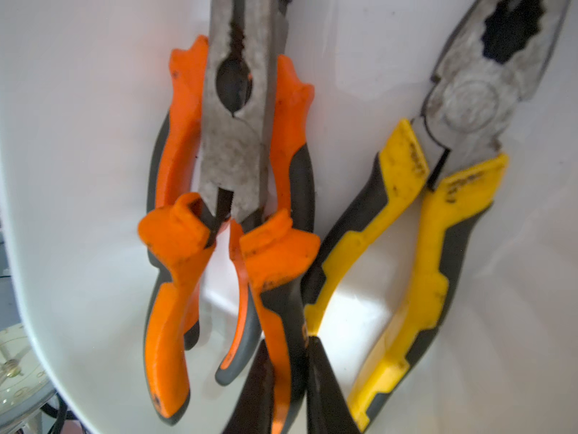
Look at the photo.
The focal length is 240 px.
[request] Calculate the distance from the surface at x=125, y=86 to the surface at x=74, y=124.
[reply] Approximately 2.0cm.
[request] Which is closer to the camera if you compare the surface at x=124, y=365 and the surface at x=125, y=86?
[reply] The surface at x=125, y=86.
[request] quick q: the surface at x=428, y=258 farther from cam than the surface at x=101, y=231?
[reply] No.
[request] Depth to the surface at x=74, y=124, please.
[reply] Approximately 8.0cm.
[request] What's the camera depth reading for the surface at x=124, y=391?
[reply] Approximately 11.8cm.
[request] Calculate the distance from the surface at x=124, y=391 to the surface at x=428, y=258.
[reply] Approximately 14.5cm.
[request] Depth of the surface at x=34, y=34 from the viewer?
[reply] Approximately 6.5cm.
